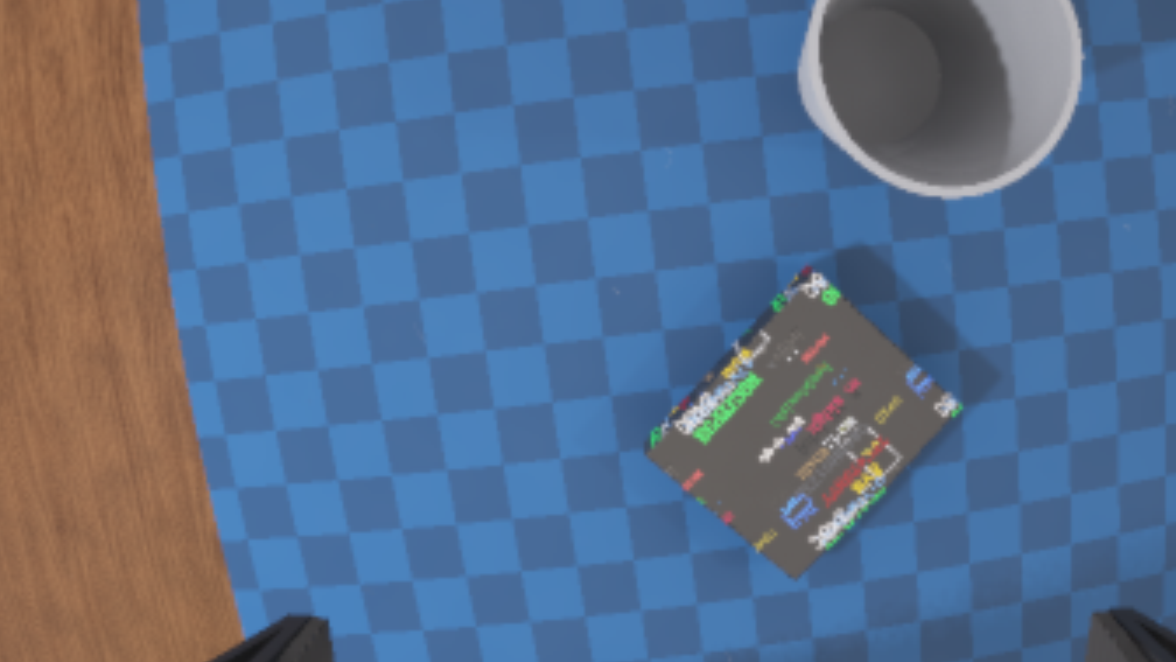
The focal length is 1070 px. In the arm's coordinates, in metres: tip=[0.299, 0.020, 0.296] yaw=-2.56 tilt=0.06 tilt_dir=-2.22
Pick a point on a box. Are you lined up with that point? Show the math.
Box: at (799, 425)
Spot straight below the gripper: (666, 309)
Offset right in the image ≈ 0.050 m
Offset up in the image ≈ -0.041 m
Image right, in the arm's axes = (cos(yaw), sin(yaw)) = (cos(-2.56), sin(-2.56)) = (-0.836, -0.549)
Image up, in the arm's axes = (-sin(yaw), cos(yaw)) = (0.549, -0.836)
Move = offset right × image right + offset up × image up = 0.050 × (-0.836, -0.549) + (-0.041) × (0.549, -0.836) = (-0.064, 0.007) m
New position = tip + move = (0.299, 0.020) + (-0.064, 0.007) = (0.235, 0.027) m
Distance to move = √((-0.064)² + 0.007²) = 0.064 m
Lined up (within 0.02 m)? 0.064 ≥ 0.02, so no
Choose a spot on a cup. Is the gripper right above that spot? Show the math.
Cup: at (943, 54)
Spot straight below the gripper: (666, 309)
Offset right in the image ≈ 0.107 m
Offset up in the image ≈ 0.099 m
Image right, in the arm's axes = (cos(yaw), sin(yaw)) = (cos(-2.56), sin(-2.56)) = (-0.836, -0.549)
Image up, in the arm's axes = (-sin(yaw), cos(yaw)) = (0.549, -0.836)
Move = offset right × image right + offset up × image up = 0.107 × (-0.836, -0.549) + 0.099 × (0.549, -0.836) = (-0.035, -0.142) m
New position = tip + move = (0.299, 0.020) + (-0.035, -0.142) = (0.264, -0.122) m
Distance to move = √((-0.035)² + (-0.142)²) = 0.146 m
Lined up (within 0.02 m)? 0.146 ≥ 0.02, so no
